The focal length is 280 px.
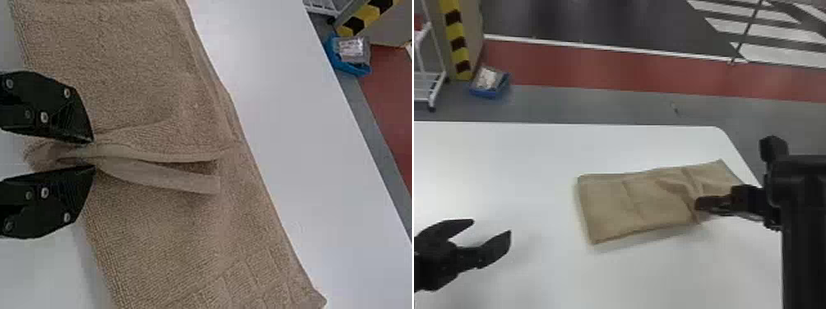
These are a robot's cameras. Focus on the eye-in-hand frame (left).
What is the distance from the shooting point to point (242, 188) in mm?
271

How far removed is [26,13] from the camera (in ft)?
0.763

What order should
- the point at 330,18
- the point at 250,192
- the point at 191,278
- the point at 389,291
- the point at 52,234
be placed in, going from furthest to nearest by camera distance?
the point at 330,18 > the point at 389,291 > the point at 250,192 > the point at 191,278 > the point at 52,234

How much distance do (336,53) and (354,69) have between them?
0.161 m

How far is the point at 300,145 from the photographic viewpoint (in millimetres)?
337

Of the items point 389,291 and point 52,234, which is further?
point 389,291

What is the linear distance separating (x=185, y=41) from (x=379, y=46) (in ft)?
8.235

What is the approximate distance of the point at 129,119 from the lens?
0.786 ft

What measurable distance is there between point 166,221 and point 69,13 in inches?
8.26

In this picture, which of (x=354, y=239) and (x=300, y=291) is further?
(x=354, y=239)

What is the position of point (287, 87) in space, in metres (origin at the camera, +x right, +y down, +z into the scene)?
(0.103, -0.084, 0.362)

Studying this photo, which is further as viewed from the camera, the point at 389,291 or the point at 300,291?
the point at 389,291

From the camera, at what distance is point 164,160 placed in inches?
8.90

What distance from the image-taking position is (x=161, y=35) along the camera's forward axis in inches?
11.15

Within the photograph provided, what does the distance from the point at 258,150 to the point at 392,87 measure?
7.497 ft

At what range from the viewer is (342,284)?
29.2 centimetres

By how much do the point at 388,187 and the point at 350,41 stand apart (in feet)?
3.087

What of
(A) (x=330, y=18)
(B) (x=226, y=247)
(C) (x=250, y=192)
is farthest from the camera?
(A) (x=330, y=18)

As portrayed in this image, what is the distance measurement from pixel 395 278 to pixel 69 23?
433mm

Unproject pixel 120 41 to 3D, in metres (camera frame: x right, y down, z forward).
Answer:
(-0.082, -0.108, 0.262)

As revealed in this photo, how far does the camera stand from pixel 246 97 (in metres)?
0.325

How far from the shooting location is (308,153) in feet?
1.109

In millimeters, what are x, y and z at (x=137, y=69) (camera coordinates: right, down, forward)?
(-65, -80, 260)
